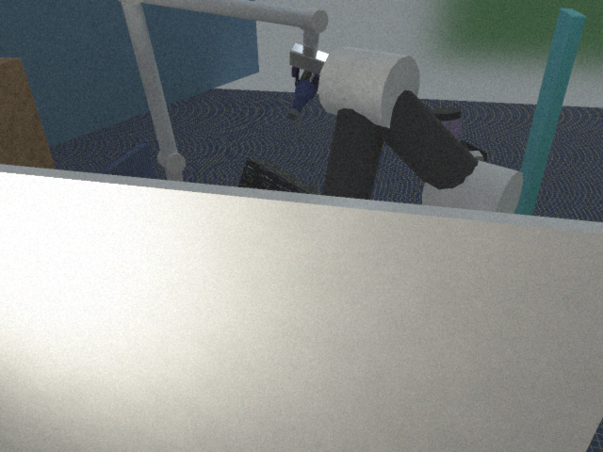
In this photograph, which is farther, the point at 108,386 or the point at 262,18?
the point at 262,18

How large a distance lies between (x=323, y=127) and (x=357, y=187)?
3911 millimetres

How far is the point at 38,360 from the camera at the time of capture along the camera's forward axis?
0.720 m

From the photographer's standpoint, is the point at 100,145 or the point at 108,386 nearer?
the point at 108,386

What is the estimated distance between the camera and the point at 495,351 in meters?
0.500

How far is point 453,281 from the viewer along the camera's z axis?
0.467m

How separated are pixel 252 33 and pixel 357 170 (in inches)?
237.11

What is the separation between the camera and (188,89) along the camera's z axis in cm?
550.1

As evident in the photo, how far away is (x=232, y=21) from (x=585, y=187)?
439.8cm

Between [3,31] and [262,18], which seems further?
[3,31]

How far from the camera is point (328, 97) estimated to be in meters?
0.738

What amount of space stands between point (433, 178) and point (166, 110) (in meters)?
0.722

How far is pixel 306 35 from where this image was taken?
47.51 inches

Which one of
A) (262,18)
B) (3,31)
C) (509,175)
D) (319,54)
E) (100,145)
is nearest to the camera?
(509,175)

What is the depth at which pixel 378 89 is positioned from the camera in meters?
0.673

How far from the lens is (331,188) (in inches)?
30.21

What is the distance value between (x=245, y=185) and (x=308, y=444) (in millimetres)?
603

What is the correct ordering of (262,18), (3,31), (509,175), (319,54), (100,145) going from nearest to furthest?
(509,175) < (262,18) < (319,54) < (3,31) < (100,145)

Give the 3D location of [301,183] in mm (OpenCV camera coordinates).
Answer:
(-1, -94, 1031)

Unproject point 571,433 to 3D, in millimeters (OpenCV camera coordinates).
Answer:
(306, 235, 534)

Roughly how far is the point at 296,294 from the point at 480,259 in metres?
0.198

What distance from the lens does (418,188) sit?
134.52 inches

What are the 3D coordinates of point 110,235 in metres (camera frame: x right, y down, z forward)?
(-0.222, 0.012, 0.549)
